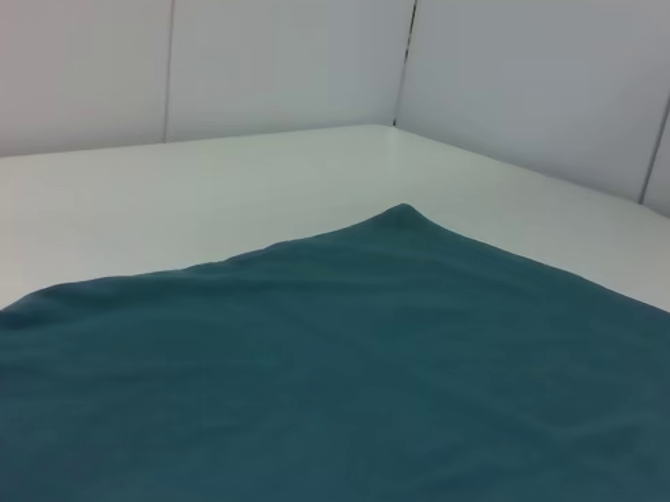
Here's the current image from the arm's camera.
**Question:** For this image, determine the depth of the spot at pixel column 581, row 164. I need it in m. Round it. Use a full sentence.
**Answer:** The spot at pixel column 581, row 164 sits 1.02 m from the camera.

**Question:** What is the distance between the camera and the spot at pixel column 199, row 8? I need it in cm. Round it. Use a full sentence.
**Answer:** The depth of the spot at pixel column 199, row 8 is 92 cm.

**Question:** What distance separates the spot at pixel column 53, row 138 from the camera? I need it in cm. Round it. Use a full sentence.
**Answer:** The spot at pixel column 53, row 138 appears at a camera distance of 86 cm.

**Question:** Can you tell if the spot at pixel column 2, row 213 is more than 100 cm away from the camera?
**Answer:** No.

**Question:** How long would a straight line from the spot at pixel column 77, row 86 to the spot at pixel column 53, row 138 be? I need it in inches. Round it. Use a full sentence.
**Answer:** The 3D distance between the spot at pixel column 77, row 86 and the spot at pixel column 53, row 138 comes to 2 in.

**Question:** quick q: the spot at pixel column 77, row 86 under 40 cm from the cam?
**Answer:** No.

